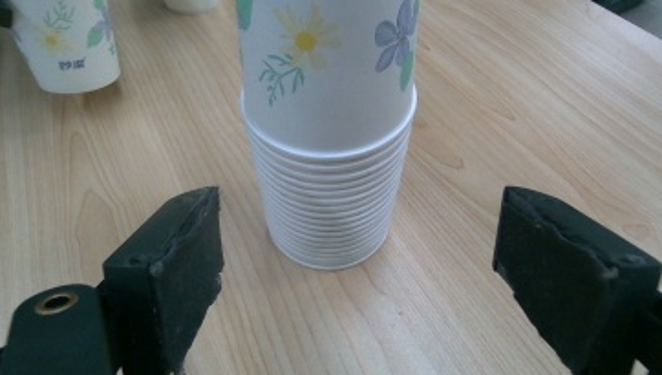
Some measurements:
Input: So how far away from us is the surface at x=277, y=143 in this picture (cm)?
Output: 14.7
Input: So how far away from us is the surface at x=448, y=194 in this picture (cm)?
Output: 25.1
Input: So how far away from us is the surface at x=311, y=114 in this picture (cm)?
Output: 13.3
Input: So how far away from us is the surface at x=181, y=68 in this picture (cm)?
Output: 32.6
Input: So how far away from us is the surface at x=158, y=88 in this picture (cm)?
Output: 31.1
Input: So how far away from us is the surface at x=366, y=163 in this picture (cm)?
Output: 15.4
